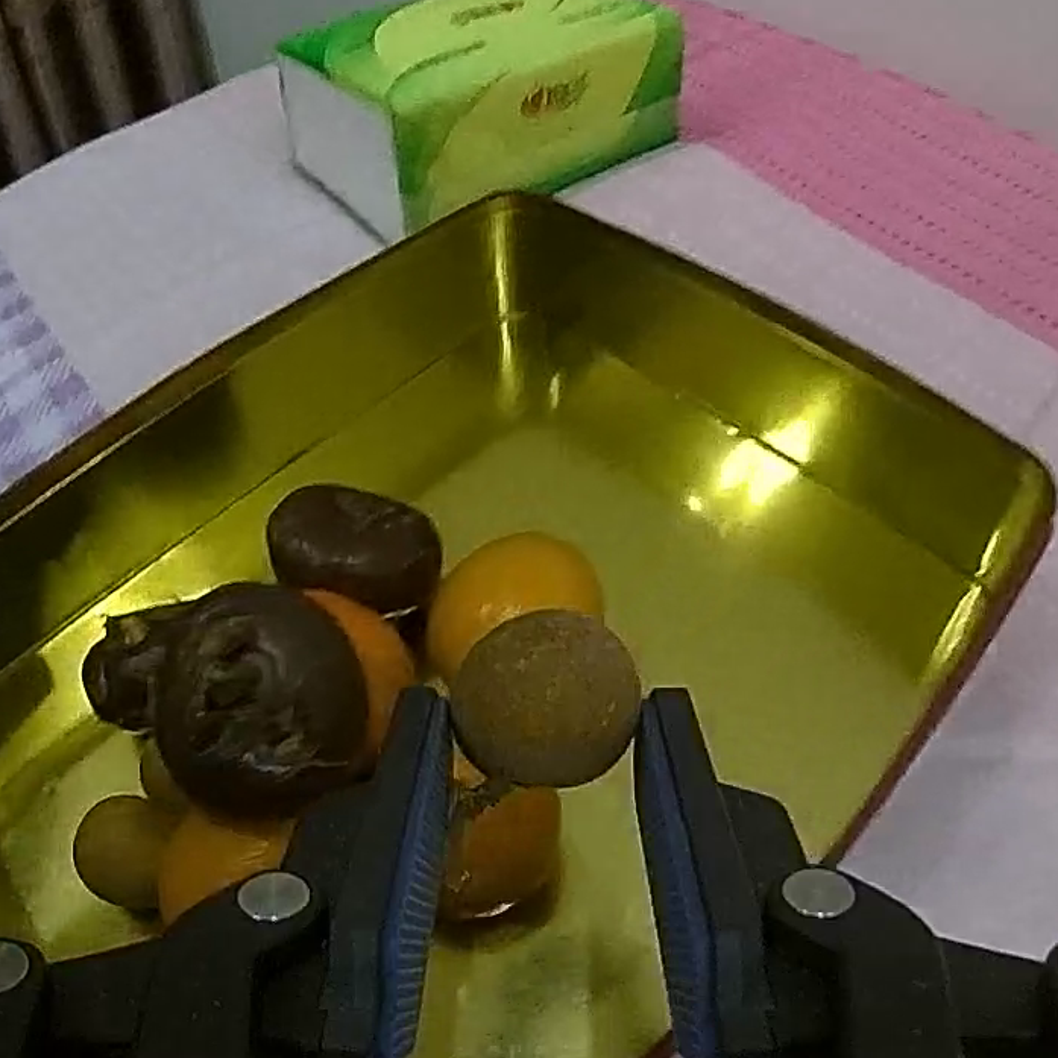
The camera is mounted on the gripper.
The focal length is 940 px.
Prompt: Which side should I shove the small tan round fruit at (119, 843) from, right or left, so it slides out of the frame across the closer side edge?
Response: right

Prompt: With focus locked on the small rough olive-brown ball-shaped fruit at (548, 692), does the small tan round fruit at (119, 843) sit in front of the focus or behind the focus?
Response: behind the focus

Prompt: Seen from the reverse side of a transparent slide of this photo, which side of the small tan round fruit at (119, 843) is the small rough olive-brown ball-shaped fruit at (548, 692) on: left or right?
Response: left

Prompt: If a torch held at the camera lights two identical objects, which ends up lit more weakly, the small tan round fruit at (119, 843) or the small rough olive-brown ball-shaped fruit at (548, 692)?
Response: the small tan round fruit

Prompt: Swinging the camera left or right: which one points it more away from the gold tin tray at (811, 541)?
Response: left

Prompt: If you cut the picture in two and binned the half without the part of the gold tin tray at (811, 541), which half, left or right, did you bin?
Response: left

